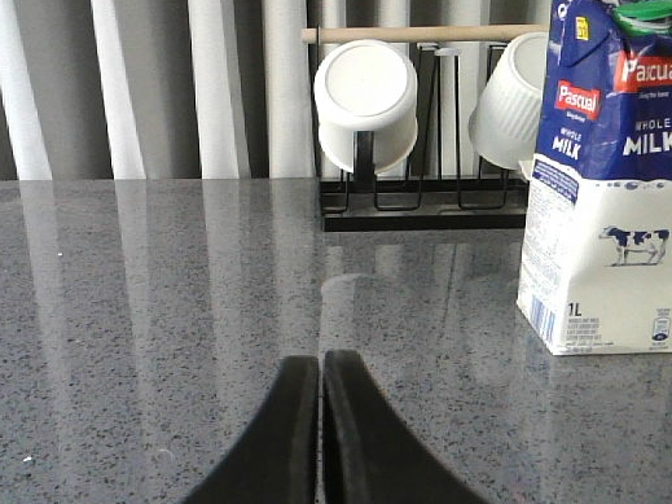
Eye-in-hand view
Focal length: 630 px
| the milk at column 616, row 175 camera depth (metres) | 0.327 |
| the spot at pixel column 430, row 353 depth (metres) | 0.381 |
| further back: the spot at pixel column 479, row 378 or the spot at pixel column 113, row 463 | spot at pixel column 479, row 378 |
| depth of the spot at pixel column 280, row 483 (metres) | 0.073 |
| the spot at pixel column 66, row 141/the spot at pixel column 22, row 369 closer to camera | spot at pixel column 22, row 369 |
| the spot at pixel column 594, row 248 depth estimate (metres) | 0.346 |
